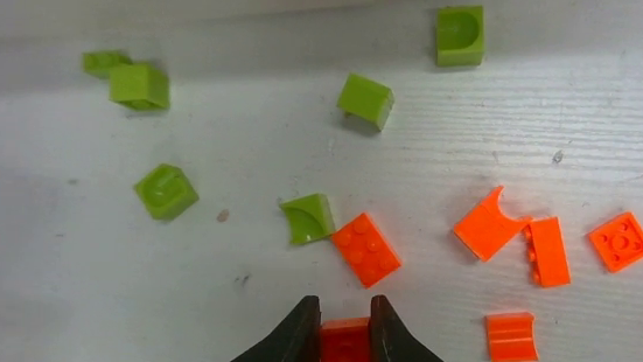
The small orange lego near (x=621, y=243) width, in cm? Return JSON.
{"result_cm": 1.6}
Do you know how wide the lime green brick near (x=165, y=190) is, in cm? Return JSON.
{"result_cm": 1.9}
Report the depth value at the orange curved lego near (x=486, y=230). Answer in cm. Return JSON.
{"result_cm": 15.5}
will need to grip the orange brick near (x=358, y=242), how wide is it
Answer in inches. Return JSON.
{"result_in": 0.6}
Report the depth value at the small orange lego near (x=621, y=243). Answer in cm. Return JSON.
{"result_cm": 16.0}
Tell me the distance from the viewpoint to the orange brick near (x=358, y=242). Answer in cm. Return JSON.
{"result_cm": 16.9}
